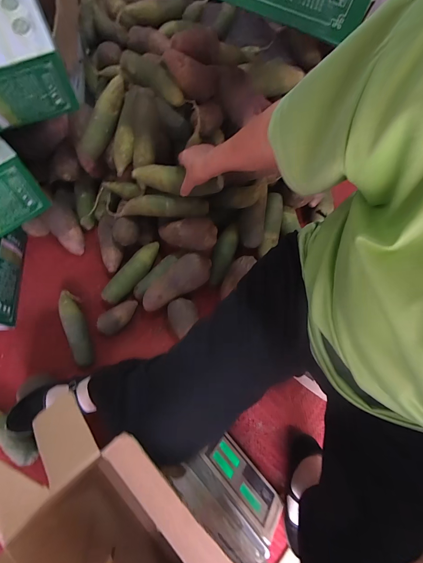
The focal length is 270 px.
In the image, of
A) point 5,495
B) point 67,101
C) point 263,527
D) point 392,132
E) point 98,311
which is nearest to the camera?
point 392,132

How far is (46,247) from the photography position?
2.472 ft

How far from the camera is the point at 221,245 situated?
0.733 m

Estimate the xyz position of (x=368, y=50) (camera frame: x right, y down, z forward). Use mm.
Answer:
(108, -159, 204)

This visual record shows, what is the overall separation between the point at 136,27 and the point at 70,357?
0.992 metres

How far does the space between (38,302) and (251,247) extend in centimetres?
59.9

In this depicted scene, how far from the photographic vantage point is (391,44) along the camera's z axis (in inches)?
6.87

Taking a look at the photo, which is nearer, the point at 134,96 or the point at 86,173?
the point at 134,96

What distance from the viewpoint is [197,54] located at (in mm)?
704

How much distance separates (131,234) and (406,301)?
59.5cm

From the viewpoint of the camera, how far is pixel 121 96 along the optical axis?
2.240 ft

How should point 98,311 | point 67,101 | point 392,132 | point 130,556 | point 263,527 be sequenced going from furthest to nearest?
point 98,311, point 67,101, point 263,527, point 130,556, point 392,132

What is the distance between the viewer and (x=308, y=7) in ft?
1.220

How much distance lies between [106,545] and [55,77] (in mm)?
791

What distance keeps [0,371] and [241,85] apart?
940 millimetres

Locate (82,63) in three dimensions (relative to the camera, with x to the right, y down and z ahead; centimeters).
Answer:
(-38.1, -63.6, 81.5)

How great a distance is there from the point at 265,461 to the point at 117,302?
0.527m

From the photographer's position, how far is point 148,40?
2.879 ft

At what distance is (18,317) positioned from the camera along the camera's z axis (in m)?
0.698

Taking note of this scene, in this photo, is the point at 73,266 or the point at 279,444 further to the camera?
the point at 73,266

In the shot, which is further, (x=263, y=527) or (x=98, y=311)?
(x=98, y=311)

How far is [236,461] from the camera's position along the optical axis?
591 mm

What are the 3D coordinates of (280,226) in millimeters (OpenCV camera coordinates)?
(182, -145, 750)
